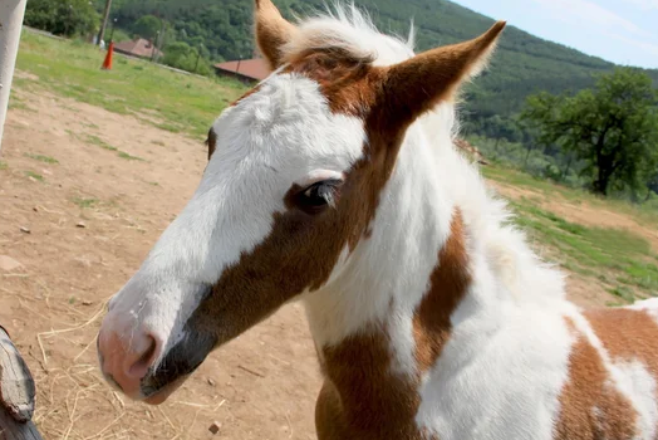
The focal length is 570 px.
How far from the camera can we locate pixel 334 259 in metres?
1.84

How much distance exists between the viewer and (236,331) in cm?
172

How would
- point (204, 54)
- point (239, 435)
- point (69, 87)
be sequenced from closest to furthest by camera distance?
point (239, 435), point (69, 87), point (204, 54)

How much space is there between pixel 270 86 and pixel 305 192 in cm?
38

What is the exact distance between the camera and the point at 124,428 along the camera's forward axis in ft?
10.9

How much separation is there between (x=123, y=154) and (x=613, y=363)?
816 cm

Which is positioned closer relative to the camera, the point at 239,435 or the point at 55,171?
the point at 239,435

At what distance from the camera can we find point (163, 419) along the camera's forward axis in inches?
138

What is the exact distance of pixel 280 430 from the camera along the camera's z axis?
3.74 meters

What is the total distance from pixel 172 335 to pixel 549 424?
1.38m

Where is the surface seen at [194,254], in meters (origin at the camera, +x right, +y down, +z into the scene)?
(-0.36, 0.09, 1.55)

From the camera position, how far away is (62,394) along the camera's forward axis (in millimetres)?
3396

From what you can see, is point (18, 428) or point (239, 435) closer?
point (18, 428)

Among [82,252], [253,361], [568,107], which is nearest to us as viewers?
[253,361]

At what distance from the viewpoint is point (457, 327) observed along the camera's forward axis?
6.85ft

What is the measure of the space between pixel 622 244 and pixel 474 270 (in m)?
13.1

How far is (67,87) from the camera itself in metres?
13.9

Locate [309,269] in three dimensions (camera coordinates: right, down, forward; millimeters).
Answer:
(-60, 155, 1787)

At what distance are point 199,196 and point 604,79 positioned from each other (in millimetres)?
44070

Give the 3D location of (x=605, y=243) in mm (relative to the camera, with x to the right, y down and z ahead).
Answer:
(6315, 529, 12871)

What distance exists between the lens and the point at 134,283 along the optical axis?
59.0 inches

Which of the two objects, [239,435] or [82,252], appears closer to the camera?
[239,435]

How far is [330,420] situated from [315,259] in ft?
2.46
